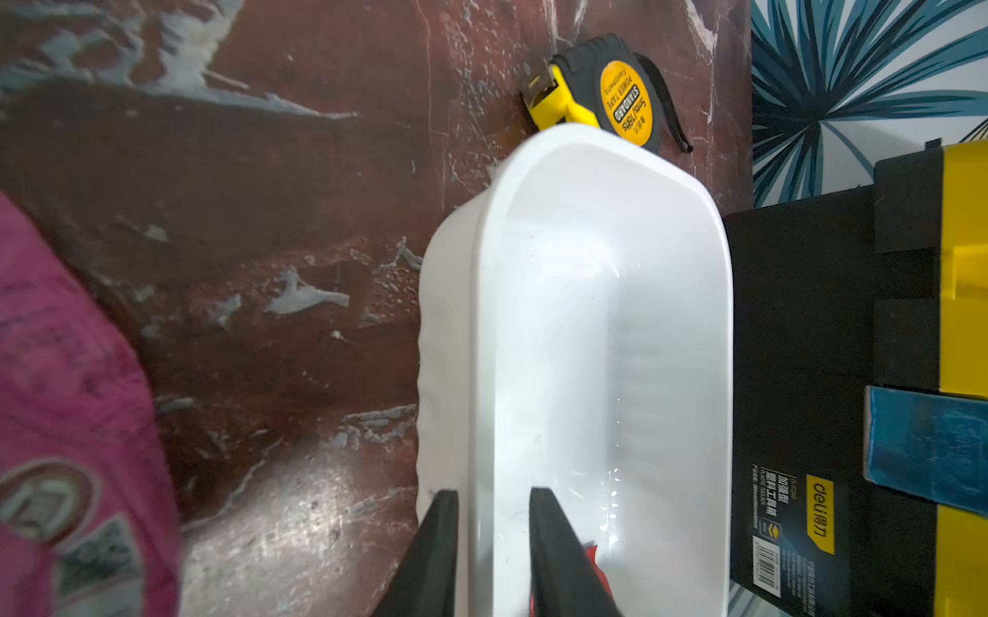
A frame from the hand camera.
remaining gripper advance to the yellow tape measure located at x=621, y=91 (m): 0.141
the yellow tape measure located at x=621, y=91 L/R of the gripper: right
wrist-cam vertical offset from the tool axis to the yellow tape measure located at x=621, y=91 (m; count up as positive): 0.101
